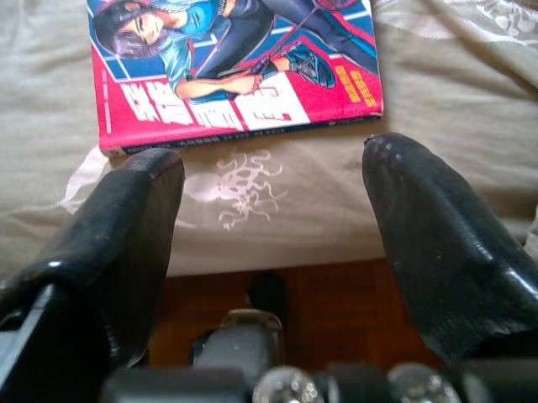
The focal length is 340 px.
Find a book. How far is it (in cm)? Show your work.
Location: (191, 71)
Endpoints: (94, 78), (375, 53)
Size in the image = √((375 - 94)² + (78 - 53)²) = 282 px
True size ≈ 21.4 cm
Distance from the camera = focal length × true size / size in the image = 340 × 21.4 / 282 = 25.8 cm
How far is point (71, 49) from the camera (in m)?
0.270
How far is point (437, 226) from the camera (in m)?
0.063
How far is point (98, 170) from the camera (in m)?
0.263
